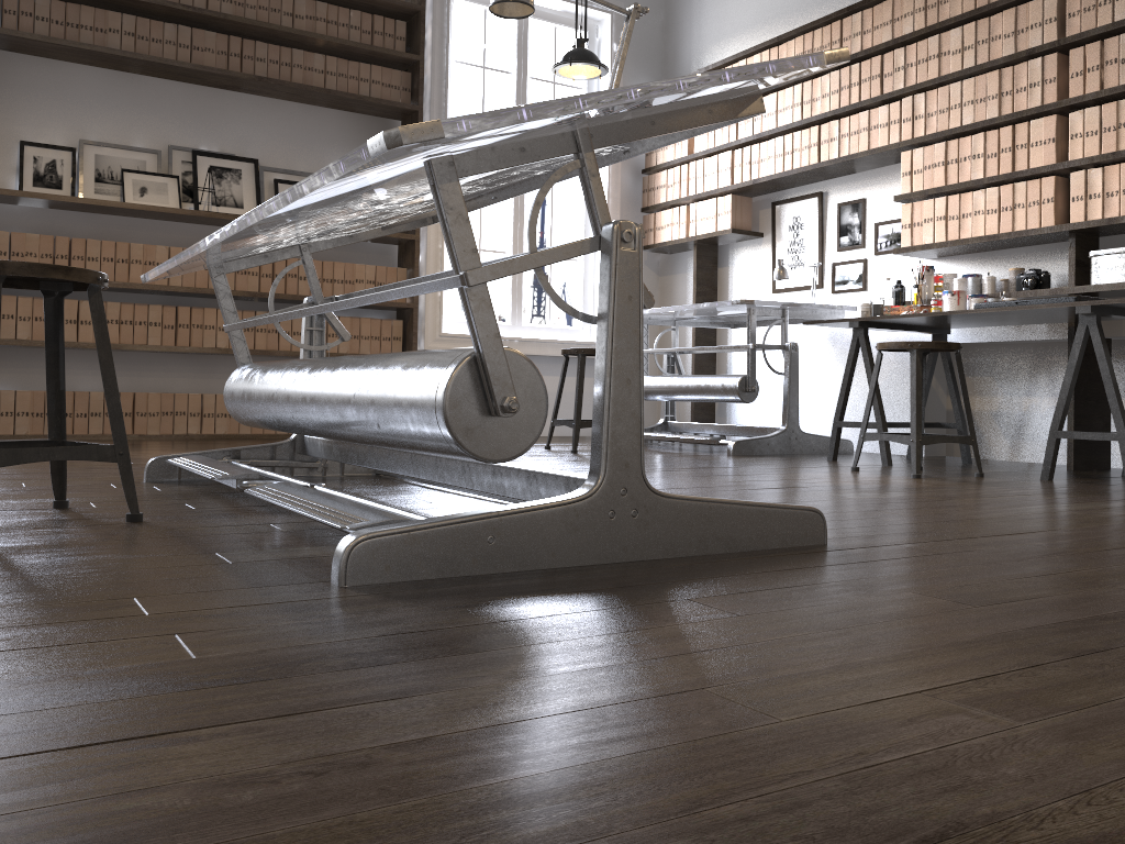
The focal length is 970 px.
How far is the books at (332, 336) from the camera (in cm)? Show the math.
Endpoints: (327, 320), (328, 355)
True size ≈ 21.4 cm
Apparent size = √((328 - 327)² + (355 - 320)²) = 35 px
Distance from the camera = focal length × true size / apparent size = 970 × 21.4 / 35 = 593.1 cm
